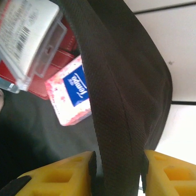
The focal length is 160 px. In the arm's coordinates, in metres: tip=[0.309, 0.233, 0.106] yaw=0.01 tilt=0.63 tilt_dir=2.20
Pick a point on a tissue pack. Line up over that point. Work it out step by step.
Tissue pack: at (72, 96)
Going straight down, the gripper lands at: (118, 159)
Offset right in the image: about -0.063 m
Offset up in the image: about 0.042 m
Image right, in the arm's axes = (cos(yaw), sin(yaw)) = (cos(0.01), sin(0.01)) = (1.000, 0.010)
Image up, in the arm's axes = (-sin(yaw), cos(yaw)) = (-0.010, 1.000)
Move = offset right * image right + offset up * image up = -0.063 * (1.000, 0.010) + 0.042 * (-0.010, 1.000) = (-0.063, 0.041) m
Target = tip + move = (0.309, 0.233) + (-0.063, 0.041) = (0.246, 0.274) m
Length of the move = sqrt((-0.063)^2 + 0.041^2) = 0.075 m
Lined up before the move (within 0.02 m)? 0.075 >= 0.02, so no
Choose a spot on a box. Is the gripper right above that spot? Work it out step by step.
Box: at (25, 36)
Going straight down, the gripper lands at: (118, 159)
Offset right in the image: about -0.096 m
Offset up in the image: about 0.096 m
Image right, in the arm's axes = (cos(yaw), sin(yaw)) = (cos(0.01), sin(0.01)) = (1.000, 0.010)
Image up, in the arm's axes = (-sin(yaw), cos(yaw)) = (-0.010, 1.000)
Move = offset right * image right + offset up * image up = -0.096 * (1.000, 0.010) + 0.096 * (-0.010, 1.000) = (-0.097, 0.095) m
Target = tip + move = (0.309, 0.233) + (-0.097, 0.095) = (0.212, 0.328) m
Length of the move = sqrt((-0.097)^2 + 0.095^2) = 0.136 m
Lined up (within 0.02 m)? 0.136 >= 0.02, so no
